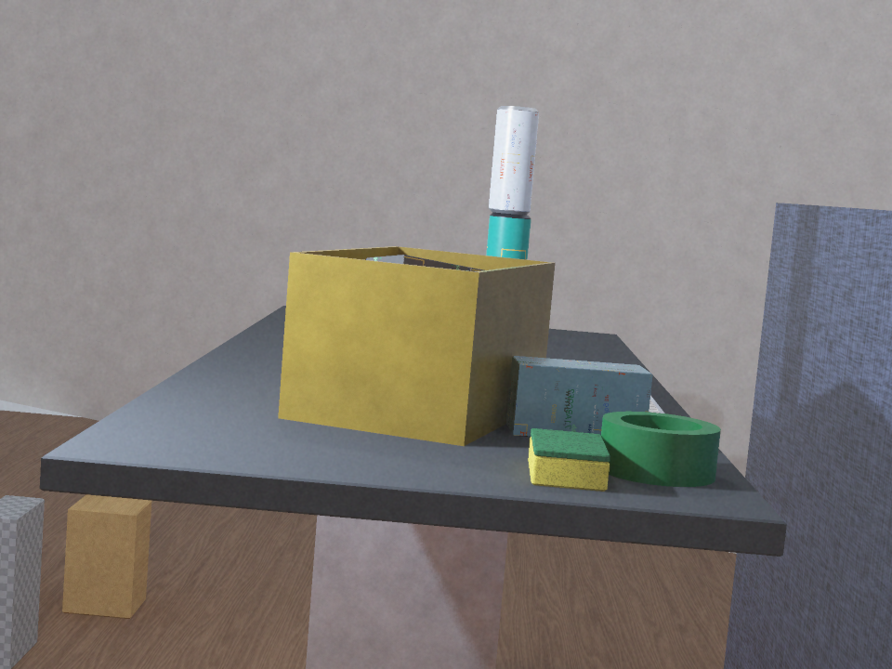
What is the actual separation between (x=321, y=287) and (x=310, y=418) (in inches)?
5.25

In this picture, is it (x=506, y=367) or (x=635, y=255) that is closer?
(x=506, y=367)

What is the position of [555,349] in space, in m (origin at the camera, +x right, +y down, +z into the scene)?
(0.175, 0.025, 2.140)

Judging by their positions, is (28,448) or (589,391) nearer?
(589,391)

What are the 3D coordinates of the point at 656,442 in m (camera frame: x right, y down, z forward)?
(0.188, 0.097, 1.194)

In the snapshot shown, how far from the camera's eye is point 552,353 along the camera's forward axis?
2088mm

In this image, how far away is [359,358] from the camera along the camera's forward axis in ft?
4.35

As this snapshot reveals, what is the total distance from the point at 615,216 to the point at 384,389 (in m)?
3.47

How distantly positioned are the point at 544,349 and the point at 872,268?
53.7cm

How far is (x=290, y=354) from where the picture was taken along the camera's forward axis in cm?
135.1

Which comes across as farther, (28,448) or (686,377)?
(28,448)

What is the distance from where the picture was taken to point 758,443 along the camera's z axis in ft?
7.88

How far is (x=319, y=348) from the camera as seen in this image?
1.34 metres

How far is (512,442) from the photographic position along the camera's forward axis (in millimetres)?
1338

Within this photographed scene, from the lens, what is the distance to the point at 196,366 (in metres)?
1.65

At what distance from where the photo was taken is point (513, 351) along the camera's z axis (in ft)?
4.70

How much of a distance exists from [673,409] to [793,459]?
588 millimetres

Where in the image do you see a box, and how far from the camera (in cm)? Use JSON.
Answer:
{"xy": [572, 394], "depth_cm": 137.4}

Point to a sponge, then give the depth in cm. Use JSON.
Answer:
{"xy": [569, 460], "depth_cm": 115.1}
